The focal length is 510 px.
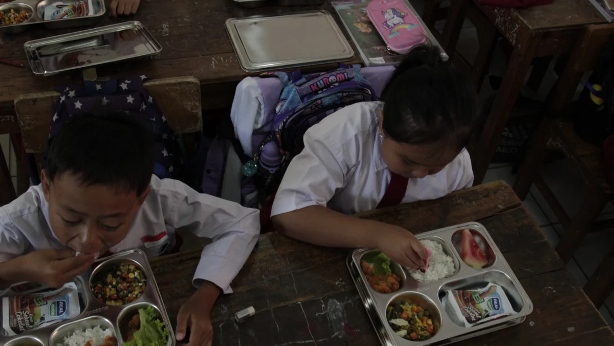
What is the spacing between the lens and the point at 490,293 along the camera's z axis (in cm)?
125

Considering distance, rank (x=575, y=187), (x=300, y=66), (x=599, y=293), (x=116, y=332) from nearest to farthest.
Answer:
1. (x=116, y=332)
2. (x=300, y=66)
3. (x=599, y=293)
4. (x=575, y=187)

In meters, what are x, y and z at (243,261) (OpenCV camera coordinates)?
(-0.16, 0.22, 1.25)

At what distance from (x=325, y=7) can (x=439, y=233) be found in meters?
1.25

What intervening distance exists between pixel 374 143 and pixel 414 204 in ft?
0.68

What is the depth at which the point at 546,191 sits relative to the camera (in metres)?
2.56

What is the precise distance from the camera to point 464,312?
3.93 feet

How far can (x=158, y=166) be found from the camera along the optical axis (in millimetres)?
1659

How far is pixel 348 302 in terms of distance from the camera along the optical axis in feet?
3.92

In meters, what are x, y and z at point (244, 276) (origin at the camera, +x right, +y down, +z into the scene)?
(-0.15, 0.25, 1.23)

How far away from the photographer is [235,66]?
1833mm

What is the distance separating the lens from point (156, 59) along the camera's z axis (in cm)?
183

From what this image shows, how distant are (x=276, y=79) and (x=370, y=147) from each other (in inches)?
18.9

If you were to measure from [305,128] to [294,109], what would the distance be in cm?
7

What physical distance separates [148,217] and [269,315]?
0.42m

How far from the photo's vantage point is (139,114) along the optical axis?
61.6 inches

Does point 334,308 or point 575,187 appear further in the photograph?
point 575,187

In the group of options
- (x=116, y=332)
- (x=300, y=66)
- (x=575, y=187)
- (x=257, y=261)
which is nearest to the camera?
(x=116, y=332)

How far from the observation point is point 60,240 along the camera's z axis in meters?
1.11

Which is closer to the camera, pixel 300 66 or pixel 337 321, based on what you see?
pixel 337 321

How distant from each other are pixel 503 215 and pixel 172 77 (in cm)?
113

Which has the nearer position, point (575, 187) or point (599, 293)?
point (599, 293)

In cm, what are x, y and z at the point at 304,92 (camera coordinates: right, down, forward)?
(-1, -27, 171)
